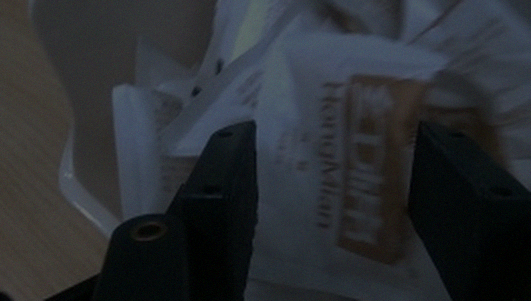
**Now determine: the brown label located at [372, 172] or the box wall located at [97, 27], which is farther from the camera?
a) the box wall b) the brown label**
a

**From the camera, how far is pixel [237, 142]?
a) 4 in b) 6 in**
a

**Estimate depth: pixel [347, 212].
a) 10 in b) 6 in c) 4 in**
c

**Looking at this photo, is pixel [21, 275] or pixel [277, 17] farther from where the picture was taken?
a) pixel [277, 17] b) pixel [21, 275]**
b

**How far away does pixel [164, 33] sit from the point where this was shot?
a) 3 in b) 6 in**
b

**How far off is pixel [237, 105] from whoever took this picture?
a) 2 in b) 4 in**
b

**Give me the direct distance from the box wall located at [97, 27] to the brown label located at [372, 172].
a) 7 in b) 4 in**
b

